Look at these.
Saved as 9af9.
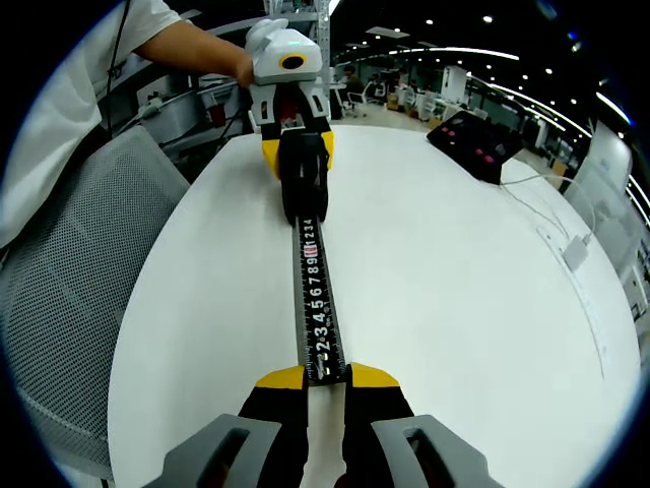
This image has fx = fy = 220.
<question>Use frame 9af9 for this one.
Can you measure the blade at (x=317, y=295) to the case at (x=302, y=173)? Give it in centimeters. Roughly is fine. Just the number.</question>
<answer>11</answer>
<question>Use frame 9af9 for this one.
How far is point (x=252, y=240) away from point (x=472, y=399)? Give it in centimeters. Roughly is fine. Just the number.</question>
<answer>23</answer>
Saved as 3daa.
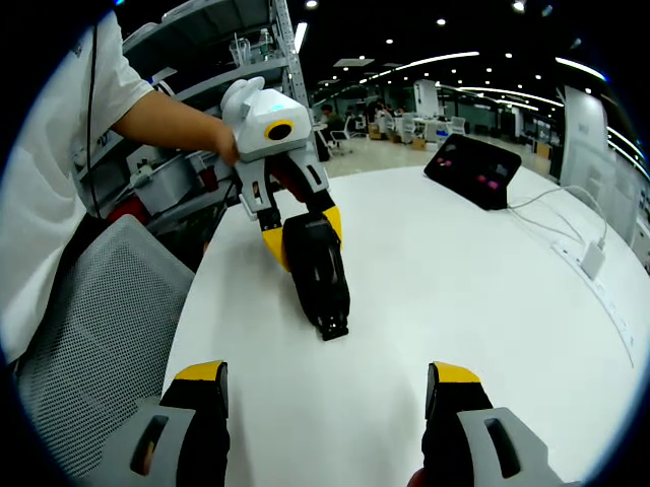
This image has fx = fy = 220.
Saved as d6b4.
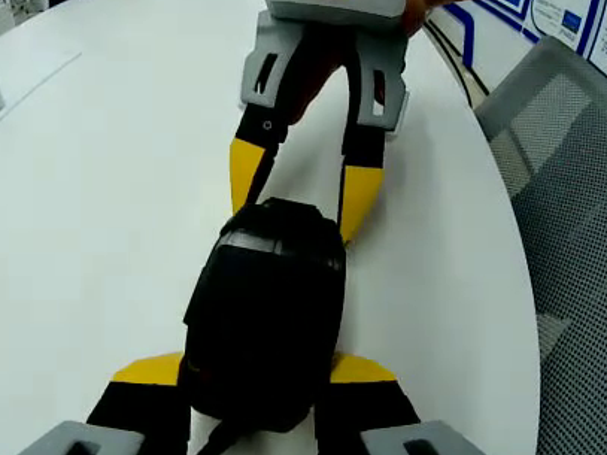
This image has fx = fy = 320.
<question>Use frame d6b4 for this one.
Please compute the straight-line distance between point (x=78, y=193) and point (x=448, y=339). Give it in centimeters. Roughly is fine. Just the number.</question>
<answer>27</answer>
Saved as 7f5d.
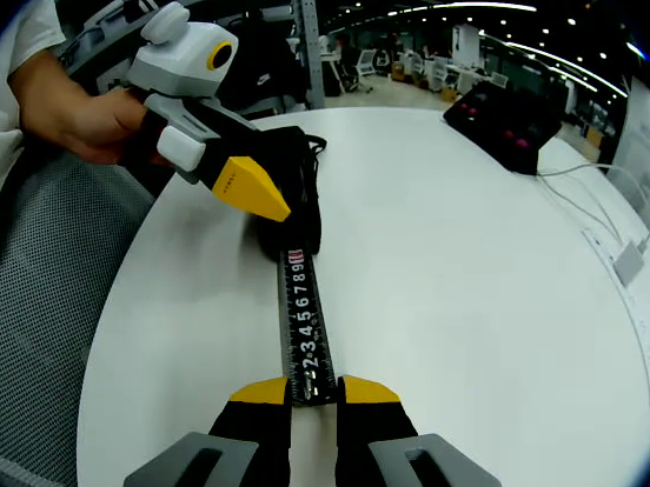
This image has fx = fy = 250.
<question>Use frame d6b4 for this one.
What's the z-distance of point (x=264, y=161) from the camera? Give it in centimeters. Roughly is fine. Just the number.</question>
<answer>18</answer>
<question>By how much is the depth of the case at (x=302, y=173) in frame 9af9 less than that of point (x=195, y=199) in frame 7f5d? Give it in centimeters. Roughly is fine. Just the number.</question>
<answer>9</answer>
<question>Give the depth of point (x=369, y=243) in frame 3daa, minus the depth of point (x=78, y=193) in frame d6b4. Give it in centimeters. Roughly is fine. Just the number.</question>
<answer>10</answer>
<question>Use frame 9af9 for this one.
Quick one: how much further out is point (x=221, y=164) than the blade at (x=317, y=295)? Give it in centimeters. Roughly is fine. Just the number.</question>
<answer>21</answer>
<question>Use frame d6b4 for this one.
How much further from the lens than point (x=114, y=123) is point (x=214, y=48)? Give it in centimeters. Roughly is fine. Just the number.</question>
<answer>11</answer>
